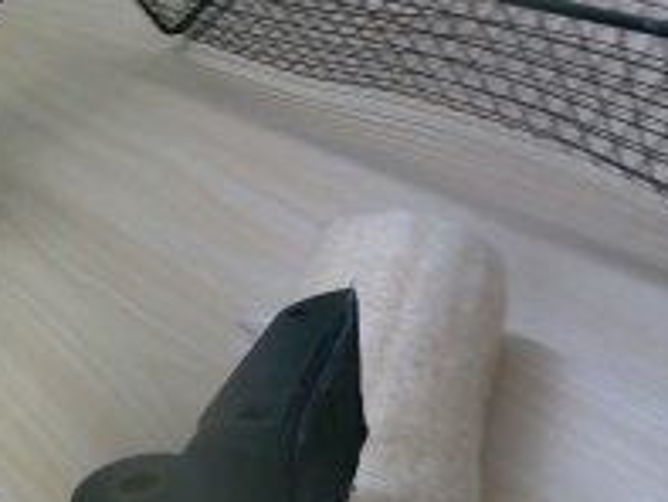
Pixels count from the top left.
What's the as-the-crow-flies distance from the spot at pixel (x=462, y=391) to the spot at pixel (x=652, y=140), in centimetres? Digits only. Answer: 12.3
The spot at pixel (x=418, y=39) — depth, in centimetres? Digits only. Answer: 33.3
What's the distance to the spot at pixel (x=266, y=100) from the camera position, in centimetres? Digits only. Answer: 35.8
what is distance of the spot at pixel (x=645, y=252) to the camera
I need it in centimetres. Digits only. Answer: 21.6
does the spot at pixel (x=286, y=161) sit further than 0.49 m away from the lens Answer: no
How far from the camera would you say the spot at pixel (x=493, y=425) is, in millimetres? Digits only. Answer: 207
